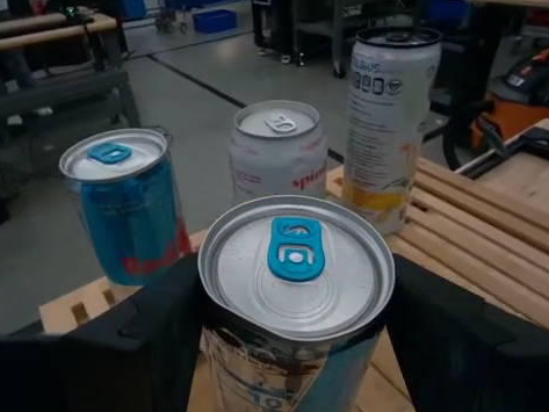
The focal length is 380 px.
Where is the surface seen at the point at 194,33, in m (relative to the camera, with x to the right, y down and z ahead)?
(-1.153, -2.481, 5.370)

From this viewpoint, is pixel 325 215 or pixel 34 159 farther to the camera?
pixel 34 159

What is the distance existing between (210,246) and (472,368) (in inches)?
2.50

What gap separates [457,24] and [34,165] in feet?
10.626

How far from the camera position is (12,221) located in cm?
204.2

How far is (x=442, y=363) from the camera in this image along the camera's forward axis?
0.074 m

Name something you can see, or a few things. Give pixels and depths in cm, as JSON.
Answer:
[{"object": "blue can", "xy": [124, 207], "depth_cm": 17.2}, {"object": "tall pale can", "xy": [391, 114], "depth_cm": 25.2}, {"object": "blue-tabbed can", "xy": [296, 270], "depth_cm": 9.1}]

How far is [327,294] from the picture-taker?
8.7cm

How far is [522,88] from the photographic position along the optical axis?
78.66 inches

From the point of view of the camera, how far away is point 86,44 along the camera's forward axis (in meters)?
2.215

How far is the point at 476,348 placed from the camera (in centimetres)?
6.4

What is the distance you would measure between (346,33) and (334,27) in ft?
1.139

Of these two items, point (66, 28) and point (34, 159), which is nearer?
point (66, 28)

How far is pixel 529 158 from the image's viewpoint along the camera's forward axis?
2.394 feet

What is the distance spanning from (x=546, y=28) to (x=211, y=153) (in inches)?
117.51

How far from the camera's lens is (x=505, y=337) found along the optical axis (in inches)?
2.43

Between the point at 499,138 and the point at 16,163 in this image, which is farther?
the point at 16,163

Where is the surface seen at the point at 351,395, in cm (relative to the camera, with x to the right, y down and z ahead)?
(2.0, 5.1, 10.0)
